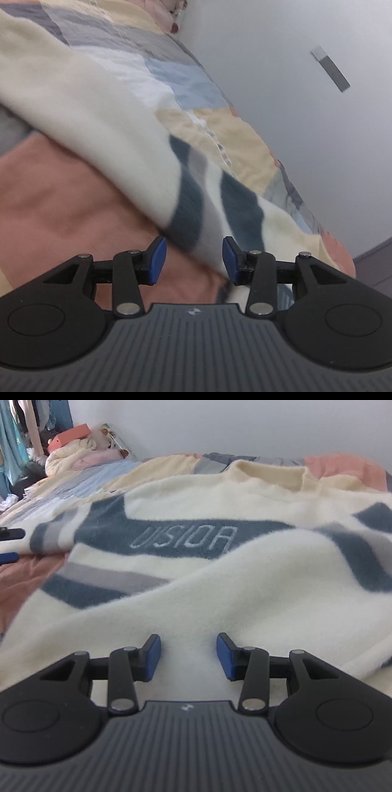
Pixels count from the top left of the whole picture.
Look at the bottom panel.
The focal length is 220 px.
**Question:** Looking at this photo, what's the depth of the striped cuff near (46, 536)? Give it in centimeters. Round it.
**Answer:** About 30 centimeters.

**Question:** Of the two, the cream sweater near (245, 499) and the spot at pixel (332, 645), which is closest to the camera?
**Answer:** The spot at pixel (332, 645).

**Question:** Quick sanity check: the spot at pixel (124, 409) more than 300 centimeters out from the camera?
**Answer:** No.

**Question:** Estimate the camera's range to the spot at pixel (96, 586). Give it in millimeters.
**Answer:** About 205 millimeters.

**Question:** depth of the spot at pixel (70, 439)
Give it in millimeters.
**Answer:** About 1192 millimeters.

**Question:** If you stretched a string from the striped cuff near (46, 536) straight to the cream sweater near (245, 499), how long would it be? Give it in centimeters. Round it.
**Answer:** About 33 centimeters.

